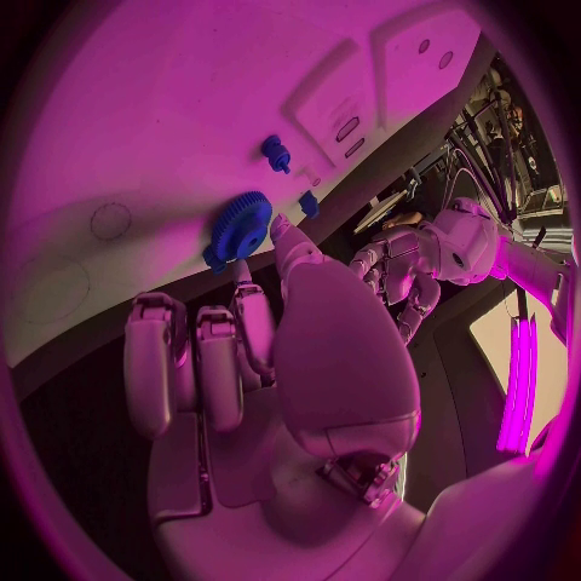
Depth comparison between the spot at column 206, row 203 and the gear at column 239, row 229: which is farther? The gear at column 239, row 229
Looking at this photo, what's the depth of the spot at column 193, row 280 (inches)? 7.9 inches
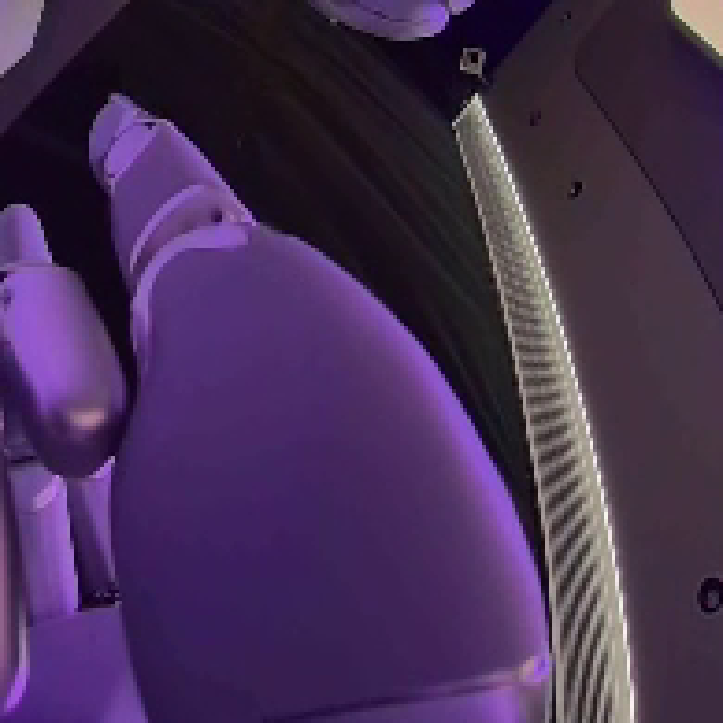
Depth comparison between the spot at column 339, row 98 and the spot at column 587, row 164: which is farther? The spot at column 587, row 164
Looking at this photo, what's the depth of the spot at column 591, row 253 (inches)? 75.9 inches
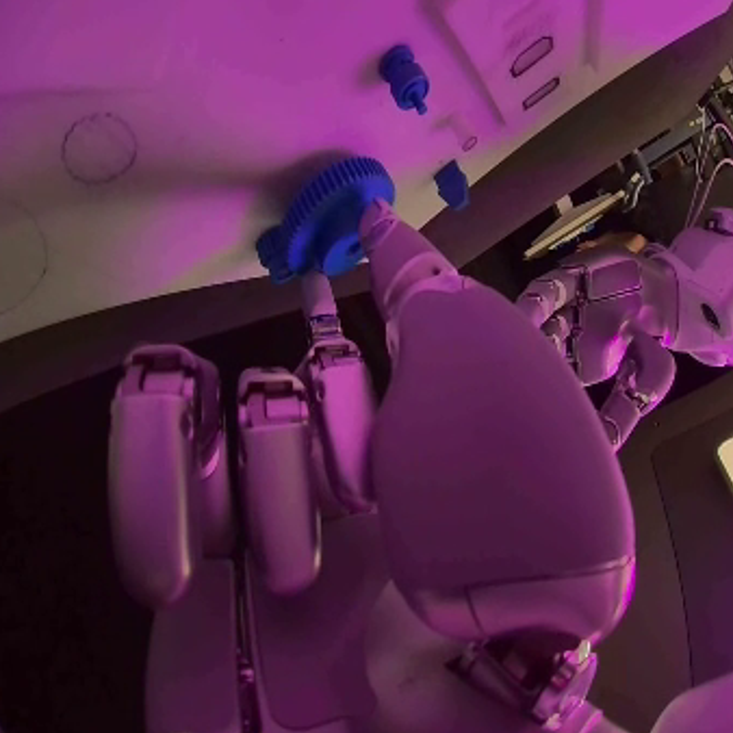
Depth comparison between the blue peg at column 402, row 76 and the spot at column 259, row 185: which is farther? The spot at column 259, row 185
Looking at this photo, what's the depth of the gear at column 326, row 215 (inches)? 4.9 inches
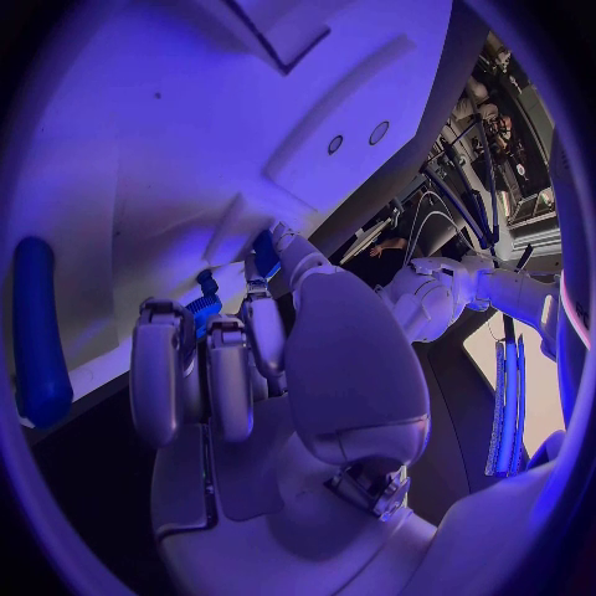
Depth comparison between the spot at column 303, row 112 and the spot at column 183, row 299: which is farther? The spot at column 183, row 299
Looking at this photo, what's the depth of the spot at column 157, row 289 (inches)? 3.8 inches
